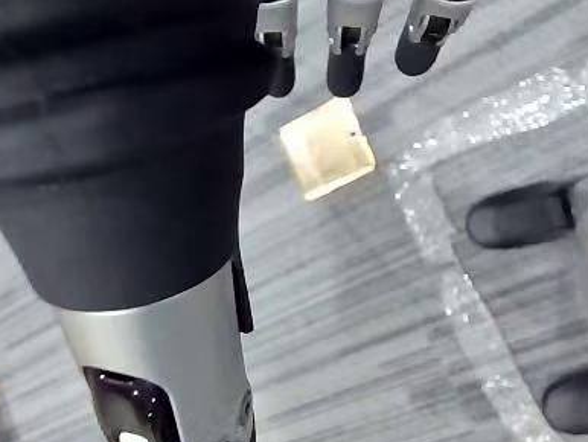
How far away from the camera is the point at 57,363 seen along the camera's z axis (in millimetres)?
839

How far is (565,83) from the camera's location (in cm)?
52.5

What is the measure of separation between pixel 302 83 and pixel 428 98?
0.172 meters

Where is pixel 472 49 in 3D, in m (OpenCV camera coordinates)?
(0.217, -0.209, 0.554)

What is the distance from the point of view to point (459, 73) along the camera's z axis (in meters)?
0.560

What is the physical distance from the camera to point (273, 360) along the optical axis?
676 mm

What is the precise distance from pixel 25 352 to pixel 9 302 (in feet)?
0.336

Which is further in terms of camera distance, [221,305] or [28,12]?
[221,305]

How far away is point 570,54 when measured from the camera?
0.523 meters

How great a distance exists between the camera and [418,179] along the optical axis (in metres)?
0.588

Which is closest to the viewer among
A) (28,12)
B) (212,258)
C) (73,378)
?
(28,12)

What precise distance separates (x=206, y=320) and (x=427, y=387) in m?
0.598

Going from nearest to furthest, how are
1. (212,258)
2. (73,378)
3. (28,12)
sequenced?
(28,12) → (212,258) → (73,378)

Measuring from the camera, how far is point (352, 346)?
0.631 metres

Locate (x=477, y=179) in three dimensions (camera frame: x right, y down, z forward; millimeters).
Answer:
(220, -52, 561)

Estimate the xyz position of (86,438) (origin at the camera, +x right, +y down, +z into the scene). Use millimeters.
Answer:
(-366, 381, 819)

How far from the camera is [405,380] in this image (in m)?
0.608

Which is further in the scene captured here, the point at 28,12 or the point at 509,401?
the point at 509,401

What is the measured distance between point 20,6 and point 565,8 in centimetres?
63.0

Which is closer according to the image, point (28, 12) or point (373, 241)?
point (28, 12)

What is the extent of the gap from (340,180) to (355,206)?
40 millimetres

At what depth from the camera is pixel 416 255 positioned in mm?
595

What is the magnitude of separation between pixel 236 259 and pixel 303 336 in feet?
1.996
